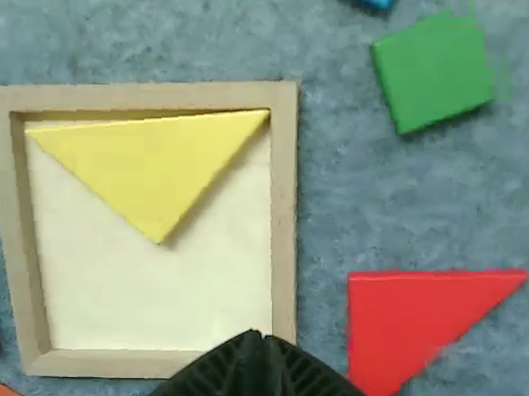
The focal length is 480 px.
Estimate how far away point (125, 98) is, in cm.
18.1
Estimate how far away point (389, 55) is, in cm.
16.7
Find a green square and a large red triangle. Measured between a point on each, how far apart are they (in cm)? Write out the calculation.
Green square: pixel (433, 71), depth ~ 16.7 cm
Large red triangle: pixel (408, 310), depth ~ 18.7 cm
Difference across the image ~ 8.6 cm
Depth difference = 18.7 - 16.7 = 2.0 cm
Straight-line distance = sqrt(difference across the image**2 + depth difference**2) = sqrt(8.6**2 + 2.0**2) = 8.8 cm
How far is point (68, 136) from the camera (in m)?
0.185
